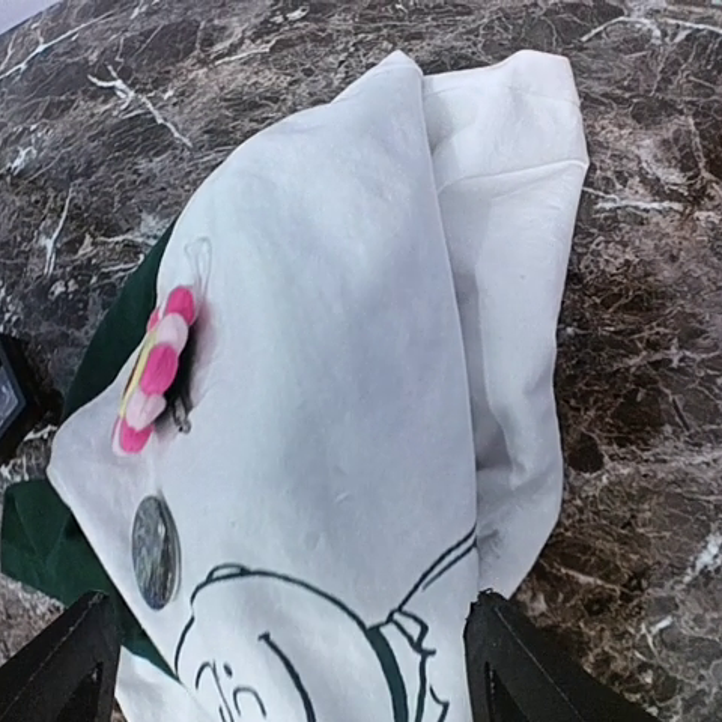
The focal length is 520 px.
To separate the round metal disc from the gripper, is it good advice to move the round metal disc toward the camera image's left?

Yes.

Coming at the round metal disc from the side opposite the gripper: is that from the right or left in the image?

Left.

